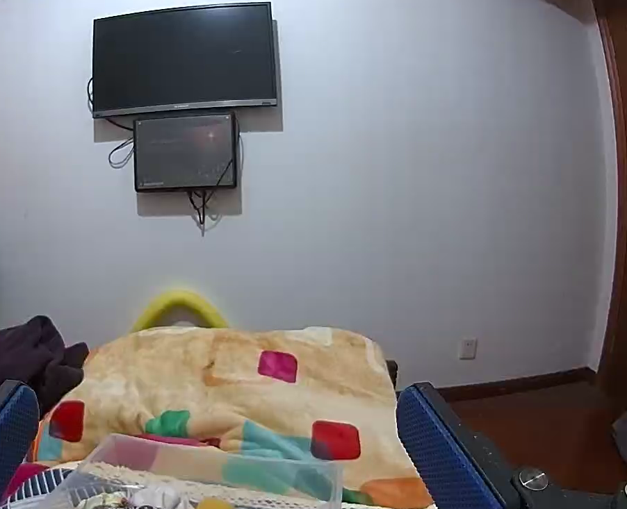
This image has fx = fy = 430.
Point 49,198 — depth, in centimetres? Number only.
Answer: 151.1
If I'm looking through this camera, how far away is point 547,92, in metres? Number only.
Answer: 1.730
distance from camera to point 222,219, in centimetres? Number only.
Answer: 162.2
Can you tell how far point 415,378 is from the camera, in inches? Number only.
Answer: 72.2
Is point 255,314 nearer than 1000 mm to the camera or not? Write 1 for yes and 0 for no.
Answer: 0
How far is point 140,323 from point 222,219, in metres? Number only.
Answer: 0.536
